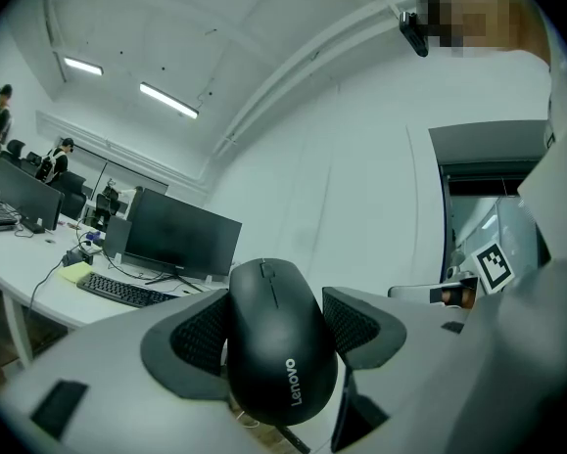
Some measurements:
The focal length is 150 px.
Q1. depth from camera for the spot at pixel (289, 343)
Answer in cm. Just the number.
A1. 6.4

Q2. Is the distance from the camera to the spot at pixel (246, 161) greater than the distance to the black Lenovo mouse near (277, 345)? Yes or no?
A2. Yes.

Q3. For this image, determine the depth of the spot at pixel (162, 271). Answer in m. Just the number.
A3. 0.709

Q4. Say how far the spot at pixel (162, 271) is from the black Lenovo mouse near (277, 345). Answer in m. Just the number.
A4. 0.989

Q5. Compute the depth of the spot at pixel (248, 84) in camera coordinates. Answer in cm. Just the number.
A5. 171.0

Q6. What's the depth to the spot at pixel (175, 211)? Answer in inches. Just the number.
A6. 26.3

